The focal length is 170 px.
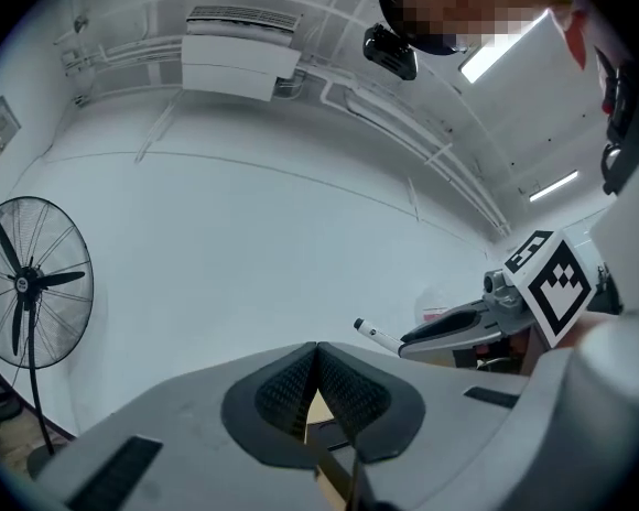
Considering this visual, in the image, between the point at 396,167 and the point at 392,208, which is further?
the point at 396,167

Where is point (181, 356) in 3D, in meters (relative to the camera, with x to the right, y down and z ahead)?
(-0.632, 0.463, 0.549)

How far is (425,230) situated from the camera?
167.6 cm

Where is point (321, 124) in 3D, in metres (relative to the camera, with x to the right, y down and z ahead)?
(0.031, -1.448, 1.580)

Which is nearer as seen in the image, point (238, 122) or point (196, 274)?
point (196, 274)

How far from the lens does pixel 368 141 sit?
1860 mm

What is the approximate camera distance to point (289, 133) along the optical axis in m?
1.320

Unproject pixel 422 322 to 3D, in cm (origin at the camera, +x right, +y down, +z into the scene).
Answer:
(82.2, 52.3, 115.5)

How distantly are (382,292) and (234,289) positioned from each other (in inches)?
37.86

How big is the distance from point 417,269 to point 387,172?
114.2cm

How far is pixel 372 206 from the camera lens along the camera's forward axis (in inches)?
55.34

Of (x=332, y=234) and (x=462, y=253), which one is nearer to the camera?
(x=332, y=234)

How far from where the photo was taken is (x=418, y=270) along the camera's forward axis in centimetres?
139.3

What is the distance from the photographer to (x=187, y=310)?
2.073 feet

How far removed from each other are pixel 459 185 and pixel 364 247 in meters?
1.984

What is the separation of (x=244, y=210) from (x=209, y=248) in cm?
29.7

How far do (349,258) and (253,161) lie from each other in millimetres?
971

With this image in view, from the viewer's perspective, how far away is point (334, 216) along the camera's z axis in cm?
118.1

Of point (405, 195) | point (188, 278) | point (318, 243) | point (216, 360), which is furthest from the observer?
point (405, 195)

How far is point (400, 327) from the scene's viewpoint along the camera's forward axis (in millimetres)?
1107

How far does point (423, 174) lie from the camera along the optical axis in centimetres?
225.8

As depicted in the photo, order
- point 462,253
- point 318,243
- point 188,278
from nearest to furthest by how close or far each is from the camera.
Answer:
point 188,278 → point 318,243 → point 462,253

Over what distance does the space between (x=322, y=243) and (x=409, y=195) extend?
140.8cm
